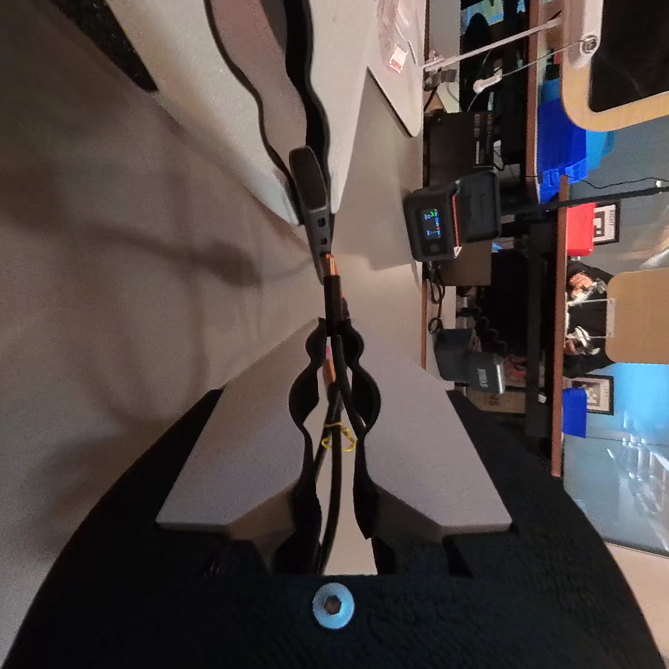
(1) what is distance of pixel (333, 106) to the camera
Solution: approx. 11.4 cm
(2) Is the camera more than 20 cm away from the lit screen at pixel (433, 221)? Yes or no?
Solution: yes
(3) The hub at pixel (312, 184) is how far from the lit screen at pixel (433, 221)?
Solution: approx. 31.6 cm
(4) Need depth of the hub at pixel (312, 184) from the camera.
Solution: approx. 11.8 cm
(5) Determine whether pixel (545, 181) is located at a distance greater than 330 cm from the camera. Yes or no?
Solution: no
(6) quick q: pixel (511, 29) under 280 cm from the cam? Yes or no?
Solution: yes
